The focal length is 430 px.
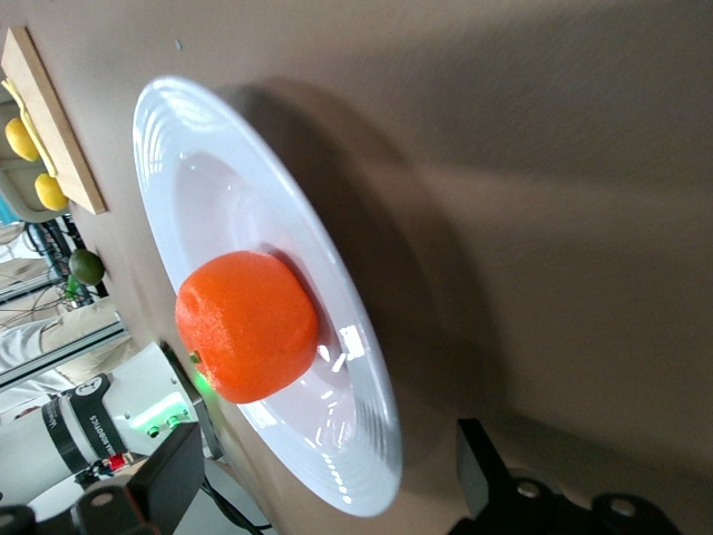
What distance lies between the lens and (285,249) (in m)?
0.209

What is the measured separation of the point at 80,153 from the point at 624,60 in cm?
67.9

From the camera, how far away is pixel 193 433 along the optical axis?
140mm

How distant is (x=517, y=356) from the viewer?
0.134m

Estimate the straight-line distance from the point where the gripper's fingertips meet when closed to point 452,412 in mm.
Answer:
49

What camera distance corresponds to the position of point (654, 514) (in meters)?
0.093

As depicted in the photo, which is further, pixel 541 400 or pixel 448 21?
pixel 541 400

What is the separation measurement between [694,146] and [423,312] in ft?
0.320

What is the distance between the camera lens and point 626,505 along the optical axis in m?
0.094

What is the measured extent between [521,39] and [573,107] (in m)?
0.019

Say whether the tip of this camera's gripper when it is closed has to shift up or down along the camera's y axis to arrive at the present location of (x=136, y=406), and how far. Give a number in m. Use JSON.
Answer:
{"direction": "down", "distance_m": 0.142}

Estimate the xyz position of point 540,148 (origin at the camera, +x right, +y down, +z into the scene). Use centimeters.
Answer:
(4.3, -2.9, 10.2)

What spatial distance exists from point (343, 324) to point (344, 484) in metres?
0.102

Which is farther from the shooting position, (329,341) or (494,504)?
(329,341)

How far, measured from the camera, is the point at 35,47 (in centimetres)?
54.7

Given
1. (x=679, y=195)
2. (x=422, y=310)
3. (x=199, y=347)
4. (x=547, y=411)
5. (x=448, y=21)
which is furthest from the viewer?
(x=199, y=347)

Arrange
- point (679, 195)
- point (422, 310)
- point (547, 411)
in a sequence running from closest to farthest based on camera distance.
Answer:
point (679, 195) < point (547, 411) < point (422, 310)

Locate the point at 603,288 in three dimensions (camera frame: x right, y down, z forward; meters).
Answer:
(0.059, 0.005, 0.104)

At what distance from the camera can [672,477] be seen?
0.109m

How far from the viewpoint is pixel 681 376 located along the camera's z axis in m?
0.098

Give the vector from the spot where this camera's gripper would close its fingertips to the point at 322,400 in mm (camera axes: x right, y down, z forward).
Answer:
(-8, 9, 62)

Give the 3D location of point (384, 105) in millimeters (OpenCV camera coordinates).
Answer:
(8, -51, 135)

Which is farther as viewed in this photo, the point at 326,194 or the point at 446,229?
the point at 326,194

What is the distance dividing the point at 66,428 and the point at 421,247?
0.682 metres

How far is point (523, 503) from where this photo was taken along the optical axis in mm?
99

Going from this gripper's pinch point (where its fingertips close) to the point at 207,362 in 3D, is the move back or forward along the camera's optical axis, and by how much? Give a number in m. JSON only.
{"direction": "forward", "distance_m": 0.035}
